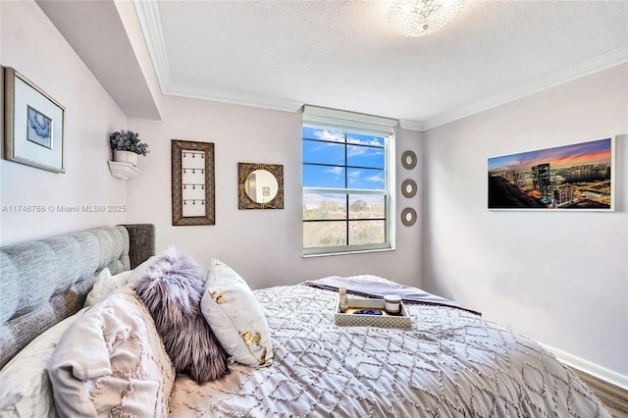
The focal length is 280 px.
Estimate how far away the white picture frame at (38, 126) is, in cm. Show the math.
Edge pixels: (14, 69), (15, 162)
Real size ≈ 33.9 cm
Size in the image = √((15 − 14)² + (162 − 69)²) = 93 px
Depth = focal length × real size ÷ size in the image = 280 × 33.9 ÷ 93 = 102.1 cm
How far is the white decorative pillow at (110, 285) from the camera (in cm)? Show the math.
Edge pixels: (85, 300), (133, 270)
Real size ≈ 24.5 cm
Size in the image = √((133 − 85)² + (300 − 270)²) = 57 px
Depth = focal length × real size ÷ size in the image = 280 × 24.5 ÷ 57 = 120.4 cm
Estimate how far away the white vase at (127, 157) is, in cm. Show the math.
Edge pixels: (112, 154), (138, 160)
Real size ≈ 19.2 cm
Size in the image = √((138 − 112)² + (160 − 154)²) = 27 px
Depth = focal length × real size ÷ size in the image = 280 × 19.2 ÷ 27 = 199.1 cm
